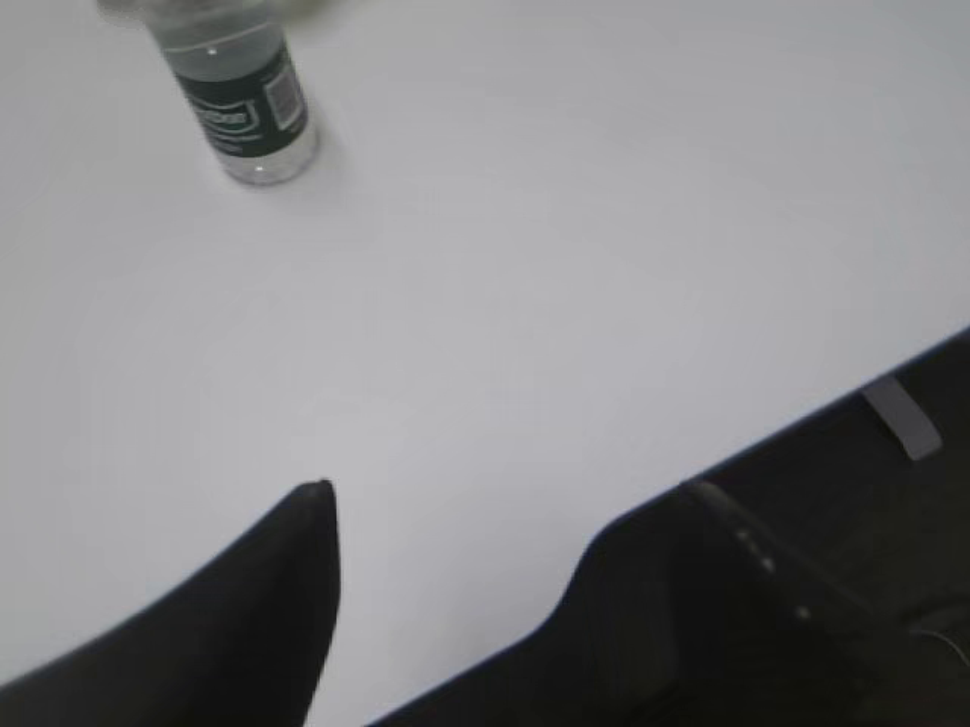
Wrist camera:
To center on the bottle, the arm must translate left.
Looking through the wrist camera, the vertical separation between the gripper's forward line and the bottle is 0.076 m up.
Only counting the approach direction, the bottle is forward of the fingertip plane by 0.269 m.
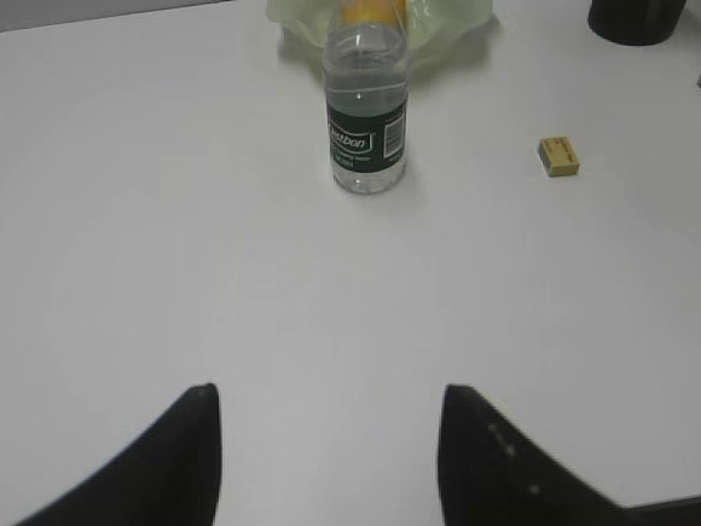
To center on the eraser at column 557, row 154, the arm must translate right.
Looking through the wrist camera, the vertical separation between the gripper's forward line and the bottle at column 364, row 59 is 0.063 m up.
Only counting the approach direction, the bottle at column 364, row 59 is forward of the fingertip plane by 0.302 m.
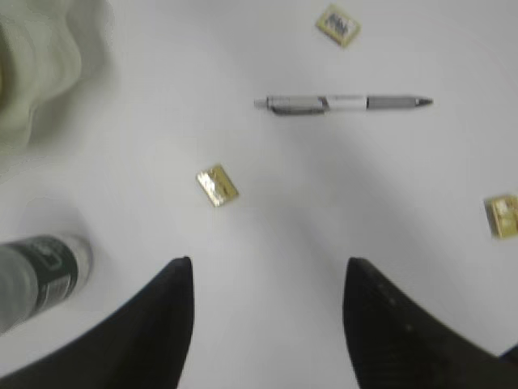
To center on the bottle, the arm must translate left.
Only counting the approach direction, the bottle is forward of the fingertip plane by 0.131 m.
